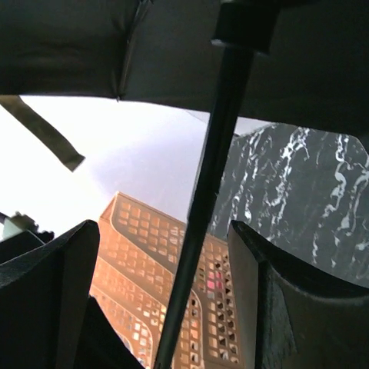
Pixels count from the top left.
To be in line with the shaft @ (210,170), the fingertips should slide 2.0 cm right.
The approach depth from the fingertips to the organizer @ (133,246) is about 20.4 cm.
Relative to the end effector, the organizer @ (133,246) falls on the left.
